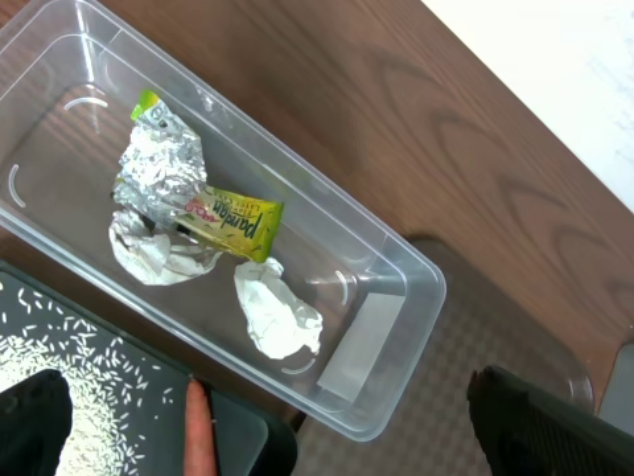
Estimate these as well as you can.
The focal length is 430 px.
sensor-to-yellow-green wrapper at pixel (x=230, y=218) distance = 32.2 centimeters
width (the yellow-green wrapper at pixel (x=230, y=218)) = 6.8 centimeters
